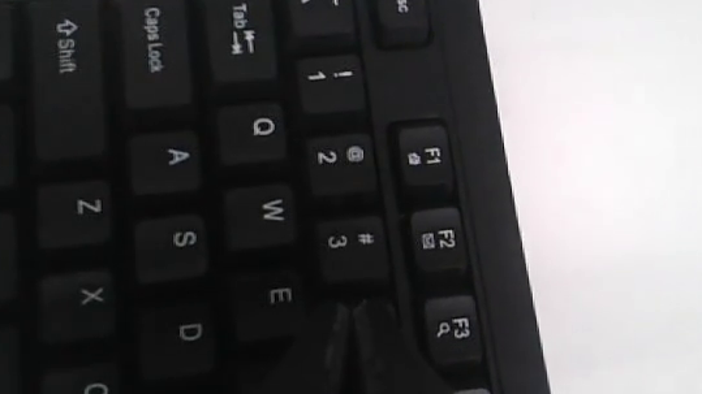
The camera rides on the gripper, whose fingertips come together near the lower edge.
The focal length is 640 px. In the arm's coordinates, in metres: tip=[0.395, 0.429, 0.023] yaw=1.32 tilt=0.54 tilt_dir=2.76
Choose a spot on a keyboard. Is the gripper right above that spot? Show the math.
Keyboard: at (179, 160)
Spot straight below the gripper: (342, 377)
Error right in the image ≈ -0.035 m
Error up in the image ≈ 0.045 m
Image right, in the arm's axes = (cos(yaw), sin(yaw)) = (cos(1.32), sin(1.32)) = (0.248, 0.969)
Image up, in the arm's axes = (-sin(yaw), cos(yaw)) = (-0.969, 0.248)
Move = error right * image right + error up * image up = -0.035 * (0.248, 0.969) + 0.045 * (-0.969, 0.248) = (-0.052, -0.023) m
Goal = tip + move = (0.395, 0.429) + (-0.052, -0.023) = (0.343, 0.406) m
Length of the move = sqrt((-0.052)^2 + (-0.023)^2) = 0.057 m
Lined up (within 0.02 m)? 0.057 >= 0.02, so no
